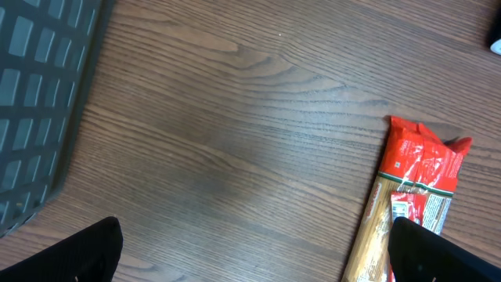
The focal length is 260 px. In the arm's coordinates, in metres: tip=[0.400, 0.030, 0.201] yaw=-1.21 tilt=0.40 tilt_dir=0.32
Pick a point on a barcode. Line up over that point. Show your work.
Barcode: at (399, 206)
Going straight down, the gripper lands at: (247, 159)
Offset right in the image ≈ 0.162 m
Offset up in the image ≈ -0.044 m
Image right, in the arm's axes = (cos(yaw), sin(yaw)) = (cos(-1.21), sin(-1.21)) = (0.353, -0.936)
Image up, in the arm's axes = (-sin(yaw), cos(yaw)) = (0.936, 0.353)
Move = offset right × image right + offset up × image up = 0.162 × (0.353, -0.936) + (-0.044) × (0.936, 0.353) = (0.016, -0.167) m
New position = tip + move = (0.400, 0.030) + (0.016, -0.167) = (0.416, -0.137) m
Distance to move = √(0.016² + (-0.167)²) = 0.168 m
Lined up before the move (within 0.02 m)? 0.168 ≥ 0.02, so no
